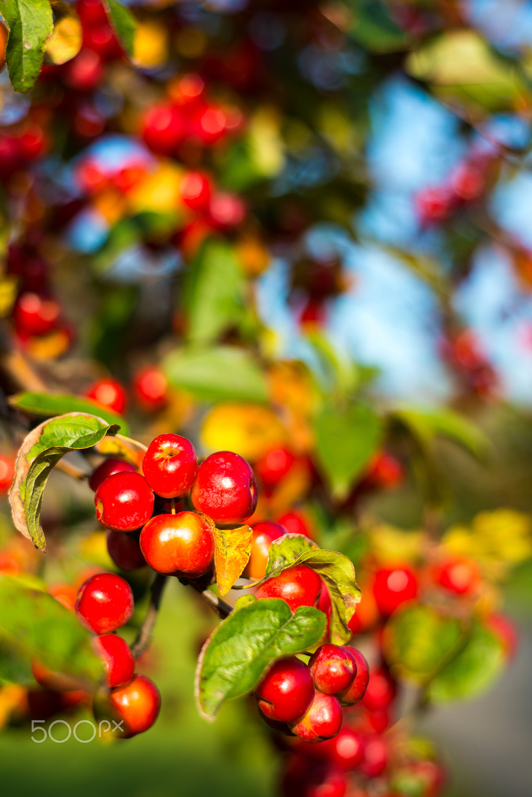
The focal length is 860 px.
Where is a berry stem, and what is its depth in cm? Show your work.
Position in the image: (150, 617)
Endpoints: (137, 657), (162, 574)
Apparent size = √((162 − 137)² + (657 − 574)²) = 87 px
Actual size ≈ 1.8 cm
Depth = focal length × actual size / apparent size = 860 × 1.8 / 87 = 17.8 cm
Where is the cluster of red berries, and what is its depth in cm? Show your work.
Position in the image: (161, 516)
Endpoints: (100, 523), (255, 483)
Apparent size = √((255 − 100)² + (523 − 483)²) = 160 px
Actual size ≈ 3.2 cm
Depth = focal length × actual size / apparent size = 860 × 3.2 / 160 = 17.2 cm
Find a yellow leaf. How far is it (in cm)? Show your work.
Position in the image: (231, 555)
Endpoints: (221, 595), (239, 526)
Apparent size = √((239 − 221)² + (595 − 526)²) = 71 px
Actual size ≈ 1.4 cm
Depth = focal length × actual size / apparent size = 860 × 1.4 / 71 = 17.0 cm
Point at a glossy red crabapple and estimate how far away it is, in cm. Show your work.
Position in the image: (178, 544)
Endpoints: (140, 536), (213, 551)
Apparent size = √((213 − 140)² + (551 − 536)²) = 75 px
Actual size ≈ 1.4 cm
Depth = focal length × actual size / apparent size = 860 × 1.4 / 75 = 16.1 cm
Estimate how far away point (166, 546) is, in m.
0.164
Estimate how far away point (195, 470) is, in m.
0.174
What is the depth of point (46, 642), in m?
0.140
